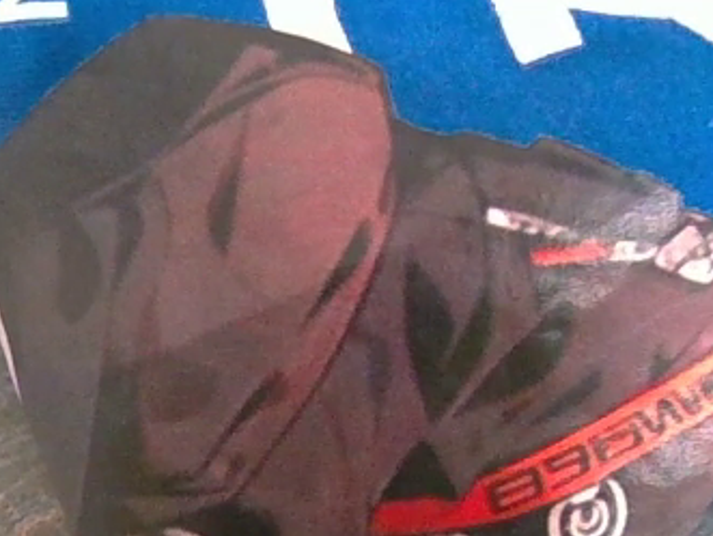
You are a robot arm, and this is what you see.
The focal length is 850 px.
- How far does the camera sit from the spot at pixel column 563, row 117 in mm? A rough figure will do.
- About 88 millimeters
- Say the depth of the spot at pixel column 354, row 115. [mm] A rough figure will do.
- About 83 millimeters
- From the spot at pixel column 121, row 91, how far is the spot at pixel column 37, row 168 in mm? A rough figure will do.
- About 11 millimeters
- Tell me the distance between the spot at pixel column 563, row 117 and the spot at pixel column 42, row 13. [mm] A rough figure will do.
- About 51 millimeters
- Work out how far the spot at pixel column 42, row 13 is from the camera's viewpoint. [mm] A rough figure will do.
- About 79 millimeters
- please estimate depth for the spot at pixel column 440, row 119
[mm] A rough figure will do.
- About 86 millimeters
